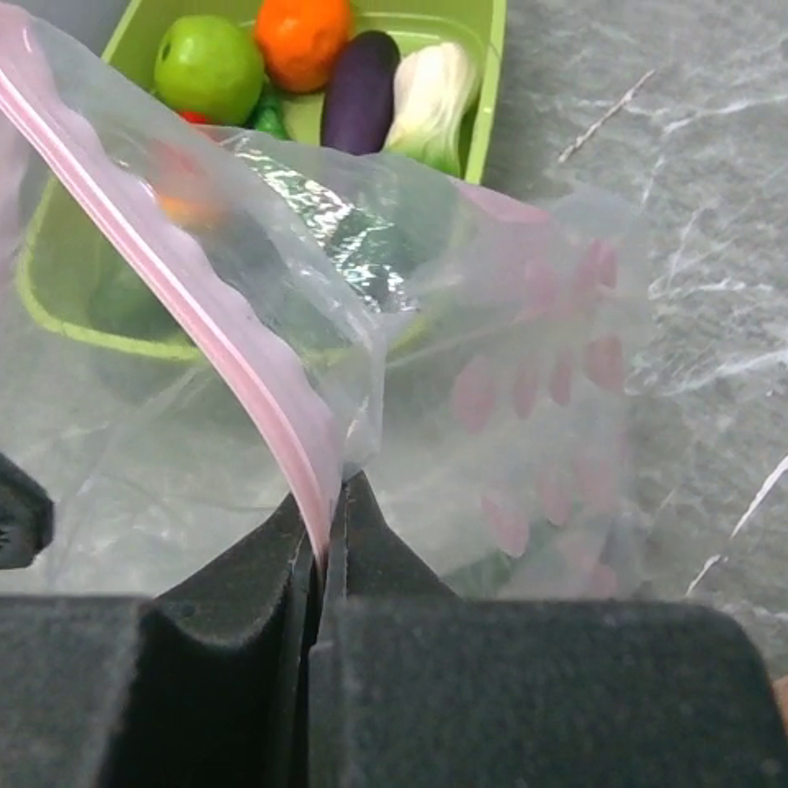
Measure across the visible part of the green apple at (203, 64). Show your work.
Real size ≈ 7.6 cm
Opposite edges: (158, 50), (261, 84)
Size in pixels = √((261 - 158)² + (84 - 50)²) = 108 px
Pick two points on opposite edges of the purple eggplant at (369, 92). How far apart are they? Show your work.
Real size ≈ 4.8 cm
Opposite edges: (326, 88), (393, 95)
Size in pixels = √((393 - 326)² + (95 - 88)²) = 67 px
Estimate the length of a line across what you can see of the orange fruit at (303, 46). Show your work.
Real size ≈ 6.3 cm
Opposite edges: (258, 46), (343, 46)
Size in pixels = 343 - 258 = 85 px
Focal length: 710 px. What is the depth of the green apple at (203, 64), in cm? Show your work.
Depth = focal length · real size / size in pixels = 710 · 7.6 / 108 = 50.0 cm
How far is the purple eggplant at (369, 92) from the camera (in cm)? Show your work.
Depth = focal length · real size / size in pixels = 710 · 4.8 / 67 = 50.9 cm
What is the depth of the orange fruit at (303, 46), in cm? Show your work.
Depth = focal length · real size / size in pixels = 710 · 6.3 / 85 = 52.6 cm
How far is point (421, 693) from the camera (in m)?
0.03
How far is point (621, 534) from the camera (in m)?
0.38
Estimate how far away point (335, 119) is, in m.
0.49
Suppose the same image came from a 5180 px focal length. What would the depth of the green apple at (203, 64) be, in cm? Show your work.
Depth = focal length · real size / size in pixels = 5180 · 7.6 / 108 = 364.5 cm
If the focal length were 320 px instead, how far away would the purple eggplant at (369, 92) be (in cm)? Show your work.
Depth = focal length · real size / size in pixels = 320 · 4.8 / 67 = 22.9 cm
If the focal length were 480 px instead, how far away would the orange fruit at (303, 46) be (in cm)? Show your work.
Depth = focal length · real size / size in pixels = 480 · 6.3 / 85 = 35.6 cm
